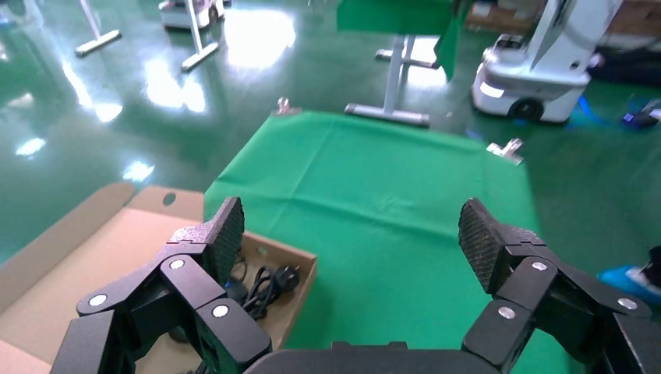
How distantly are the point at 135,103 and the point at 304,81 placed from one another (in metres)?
1.21

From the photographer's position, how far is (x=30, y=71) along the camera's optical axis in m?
2.56

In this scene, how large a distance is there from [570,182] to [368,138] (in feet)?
5.09

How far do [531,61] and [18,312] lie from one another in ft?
7.99

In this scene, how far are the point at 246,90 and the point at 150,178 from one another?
102.7 centimetres

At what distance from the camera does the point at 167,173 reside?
1843mm

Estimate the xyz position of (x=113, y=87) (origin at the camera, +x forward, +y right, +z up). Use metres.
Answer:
(2.473, -1.603, 0.762)

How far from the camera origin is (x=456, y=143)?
759 mm

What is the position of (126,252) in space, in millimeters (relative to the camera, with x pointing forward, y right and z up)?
(495, -301, -91)

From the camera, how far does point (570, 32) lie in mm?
1813

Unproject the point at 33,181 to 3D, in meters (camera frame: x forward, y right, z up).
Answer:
(1.748, -1.552, 0.052)

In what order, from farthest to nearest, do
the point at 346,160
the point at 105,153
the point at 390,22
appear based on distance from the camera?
the point at 105,153 > the point at 390,22 > the point at 346,160

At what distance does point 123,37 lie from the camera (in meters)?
3.13

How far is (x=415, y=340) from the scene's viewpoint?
0.44m

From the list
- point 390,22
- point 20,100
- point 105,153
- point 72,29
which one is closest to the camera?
point 390,22

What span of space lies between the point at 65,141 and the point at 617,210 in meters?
3.02

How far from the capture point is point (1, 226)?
1533mm

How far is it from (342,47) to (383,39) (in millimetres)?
519

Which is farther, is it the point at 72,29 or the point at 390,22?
the point at 72,29

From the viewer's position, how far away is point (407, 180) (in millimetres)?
663

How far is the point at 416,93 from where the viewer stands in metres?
2.43

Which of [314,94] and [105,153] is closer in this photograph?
[105,153]

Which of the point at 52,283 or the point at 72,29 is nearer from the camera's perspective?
the point at 52,283
